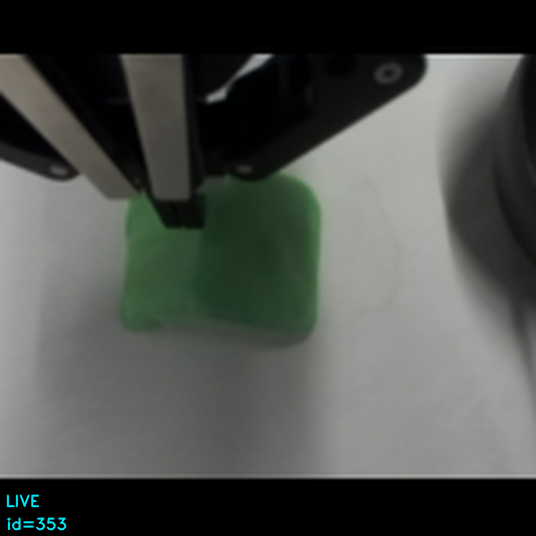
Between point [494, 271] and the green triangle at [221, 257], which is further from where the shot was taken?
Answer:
Point [494, 271]
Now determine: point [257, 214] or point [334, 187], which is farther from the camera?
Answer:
Point [334, 187]
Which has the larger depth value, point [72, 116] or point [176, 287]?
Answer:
Point [176, 287]
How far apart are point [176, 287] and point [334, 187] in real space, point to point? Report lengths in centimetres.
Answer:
10.0 cm
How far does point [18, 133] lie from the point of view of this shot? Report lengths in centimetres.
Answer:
9.7 cm
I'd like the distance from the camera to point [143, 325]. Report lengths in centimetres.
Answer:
19.5 cm
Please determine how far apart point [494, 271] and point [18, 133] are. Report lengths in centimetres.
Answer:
21.1 cm
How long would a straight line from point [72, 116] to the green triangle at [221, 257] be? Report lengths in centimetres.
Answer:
10.1 cm
